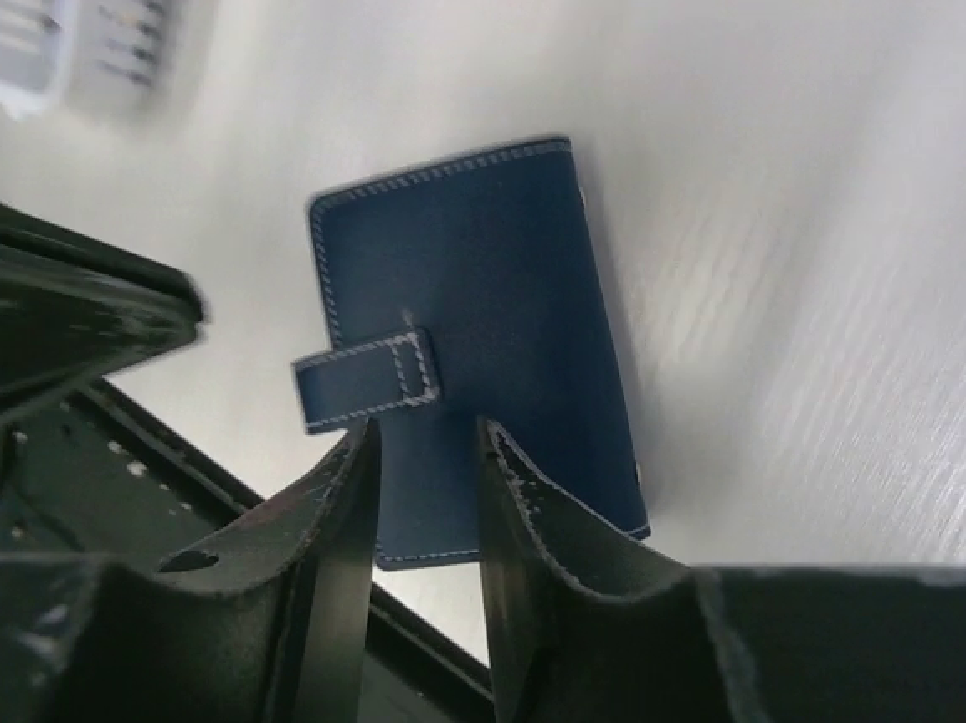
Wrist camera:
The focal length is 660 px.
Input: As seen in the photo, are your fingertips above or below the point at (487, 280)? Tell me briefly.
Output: The fingertips appear below the point at (487, 280) in the photo.
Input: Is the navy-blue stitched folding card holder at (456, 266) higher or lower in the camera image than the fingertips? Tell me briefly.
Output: The navy-blue stitched folding card holder at (456, 266) is higher in the camera image.
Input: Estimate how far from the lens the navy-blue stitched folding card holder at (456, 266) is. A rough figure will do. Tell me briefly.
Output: 7 in or so.
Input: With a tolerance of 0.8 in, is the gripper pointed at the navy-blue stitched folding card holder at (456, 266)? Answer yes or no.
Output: yes
